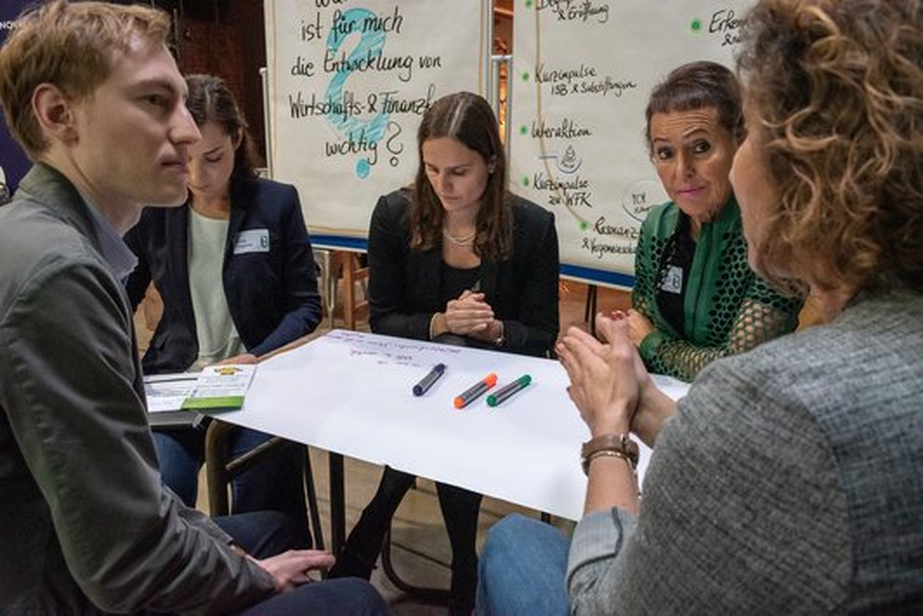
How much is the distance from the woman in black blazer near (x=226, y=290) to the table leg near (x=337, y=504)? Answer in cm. 51
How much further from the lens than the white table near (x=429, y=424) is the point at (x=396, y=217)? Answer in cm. 60
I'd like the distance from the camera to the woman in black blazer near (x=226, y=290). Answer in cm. 189
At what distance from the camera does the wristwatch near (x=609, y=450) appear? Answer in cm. 112
